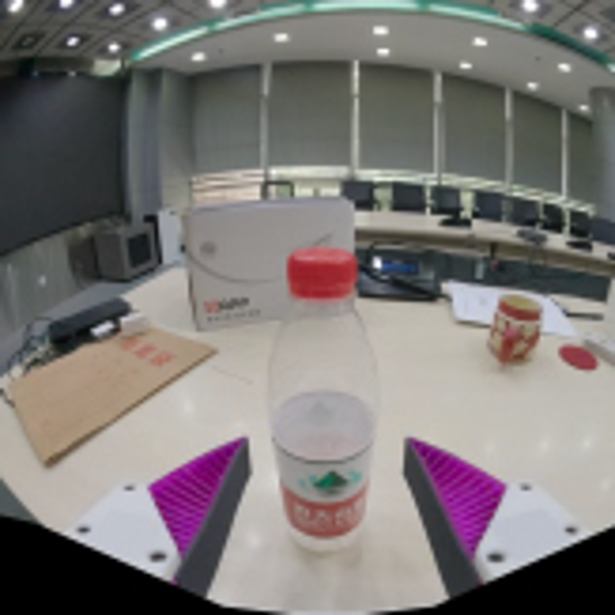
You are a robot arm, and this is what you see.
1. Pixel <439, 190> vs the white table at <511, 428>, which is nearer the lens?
The white table at <511, 428>
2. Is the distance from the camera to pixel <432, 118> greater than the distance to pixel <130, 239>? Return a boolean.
True
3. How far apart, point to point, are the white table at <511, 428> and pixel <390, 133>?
5.28 m
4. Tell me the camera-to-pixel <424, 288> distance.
0.71 m
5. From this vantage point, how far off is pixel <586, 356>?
0.45 m
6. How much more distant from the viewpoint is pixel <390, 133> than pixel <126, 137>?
1.10 m
